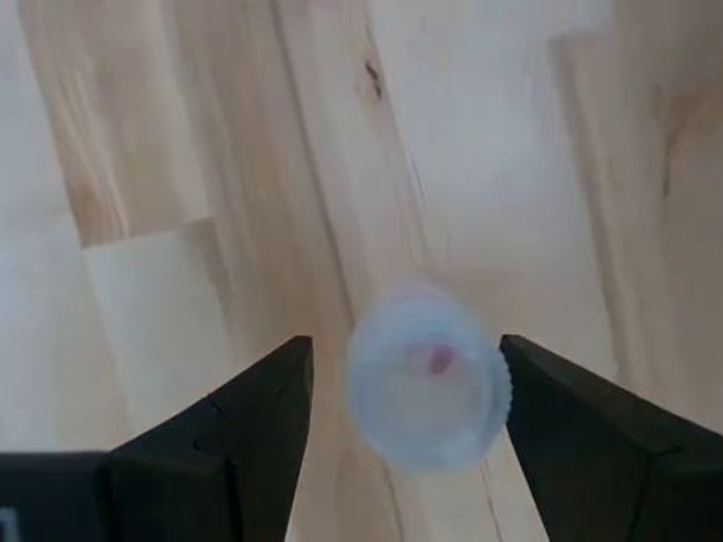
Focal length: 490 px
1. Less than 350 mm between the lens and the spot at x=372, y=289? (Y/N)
Y
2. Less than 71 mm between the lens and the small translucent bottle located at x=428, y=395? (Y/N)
N
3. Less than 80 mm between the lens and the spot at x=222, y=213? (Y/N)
N
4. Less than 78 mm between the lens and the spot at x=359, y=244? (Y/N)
N
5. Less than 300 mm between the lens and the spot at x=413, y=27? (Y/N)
Y
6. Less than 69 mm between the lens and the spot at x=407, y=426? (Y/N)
N
